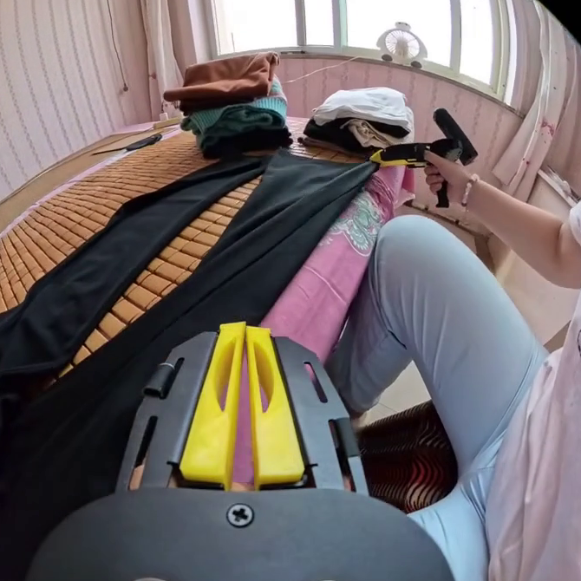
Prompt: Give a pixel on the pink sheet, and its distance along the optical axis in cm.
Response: (x=334, y=272), 38.8 cm

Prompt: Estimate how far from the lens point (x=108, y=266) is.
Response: roughly 35.5 cm

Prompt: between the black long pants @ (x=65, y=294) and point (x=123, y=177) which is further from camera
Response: point (x=123, y=177)

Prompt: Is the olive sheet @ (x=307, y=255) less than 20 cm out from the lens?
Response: I can't spot any olive sheet.

